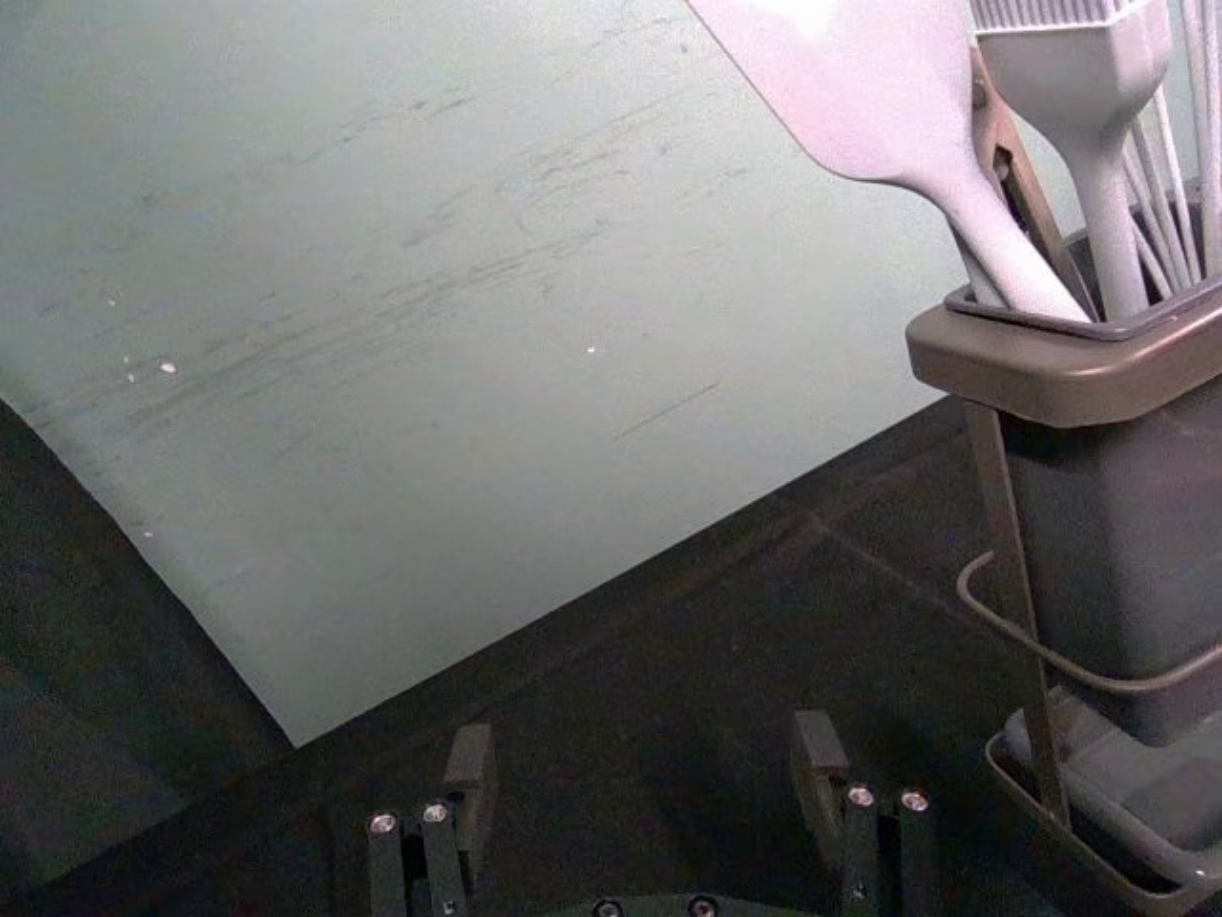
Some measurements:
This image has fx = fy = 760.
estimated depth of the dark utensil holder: 15 cm.
